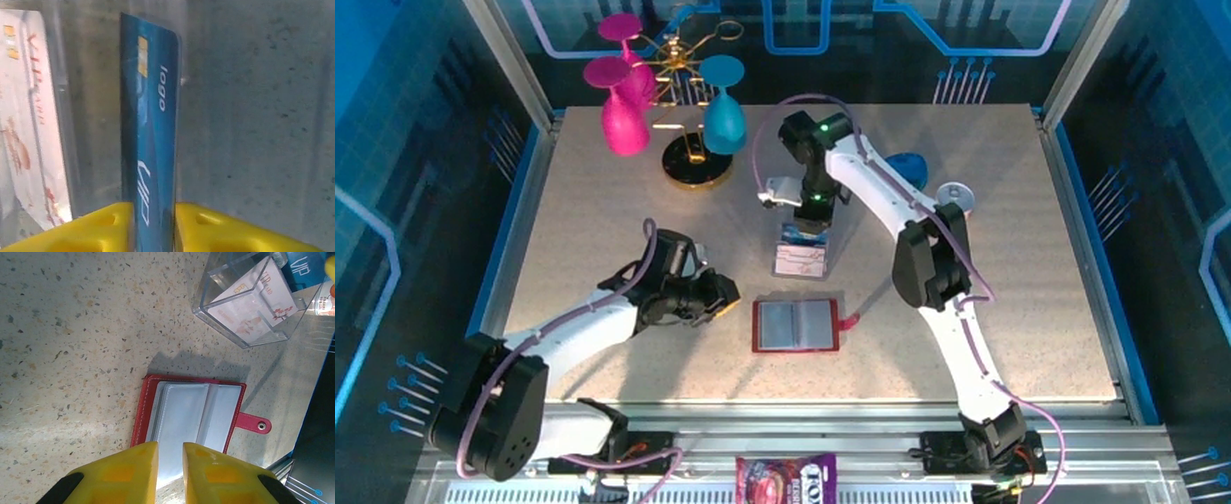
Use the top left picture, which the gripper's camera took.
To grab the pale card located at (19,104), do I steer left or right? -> left
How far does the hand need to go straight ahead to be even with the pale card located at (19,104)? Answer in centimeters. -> about 4.3 cm
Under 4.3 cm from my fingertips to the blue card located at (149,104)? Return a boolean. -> true
